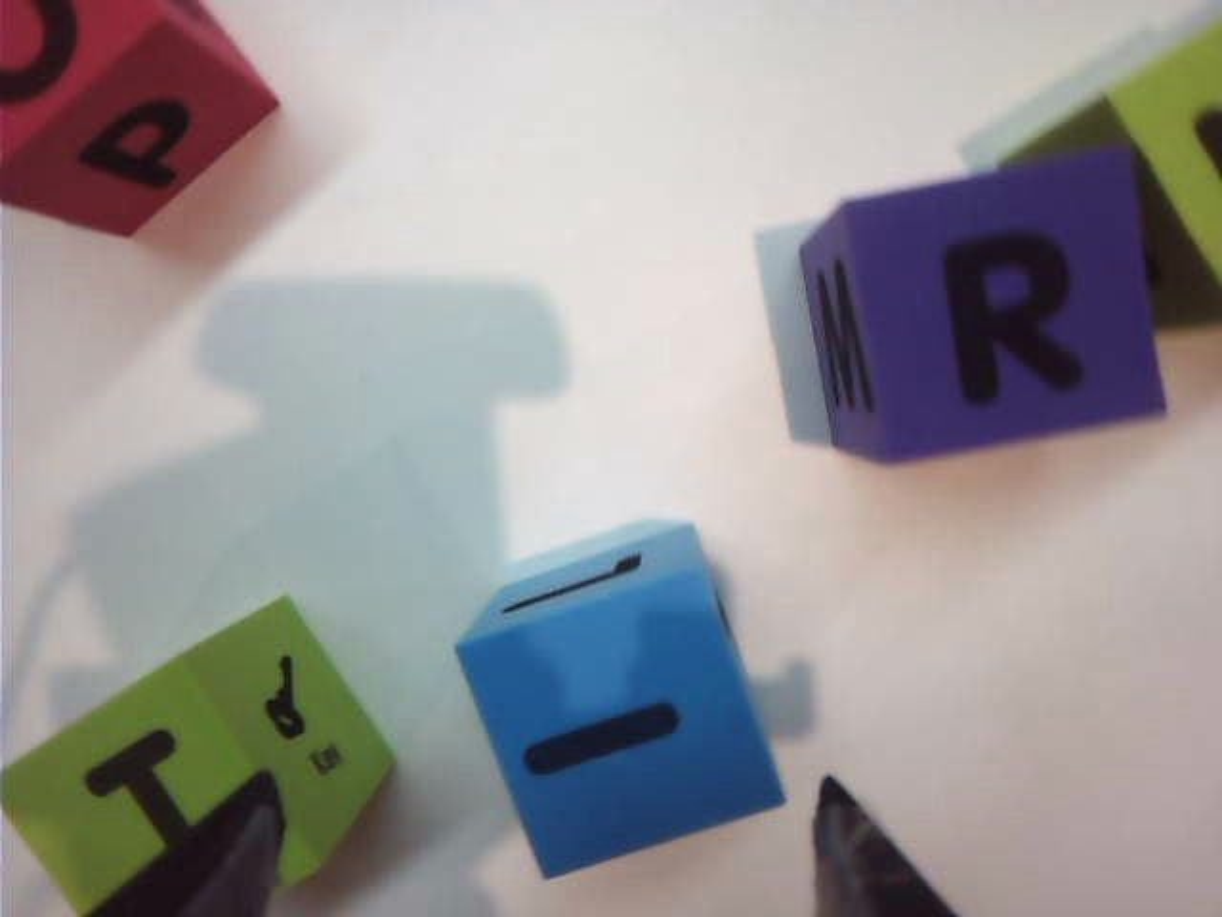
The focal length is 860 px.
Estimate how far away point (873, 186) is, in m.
0.203
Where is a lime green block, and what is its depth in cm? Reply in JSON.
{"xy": [252, 698], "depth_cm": 18.4}
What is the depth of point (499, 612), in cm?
18.3
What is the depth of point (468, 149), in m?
0.206
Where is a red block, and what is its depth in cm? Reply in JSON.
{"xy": [125, 94], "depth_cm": 16.9}
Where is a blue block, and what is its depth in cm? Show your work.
Position in the image: (600, 663)
Endpoints: (491, 738), (736, 654)
Size in the image = √((736 − 491)² + (738 − 654)²) = 259 px
Physical size ≈ 5.0 cm
Distance from the camera = focal length × physical size / size in the image = 860 × 5.0 / 259 = 16.6 cm
